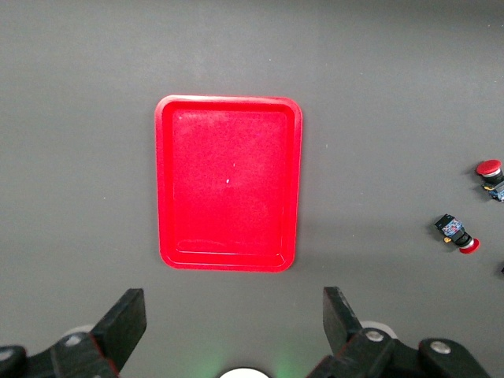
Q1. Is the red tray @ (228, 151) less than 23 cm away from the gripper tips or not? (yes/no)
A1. no

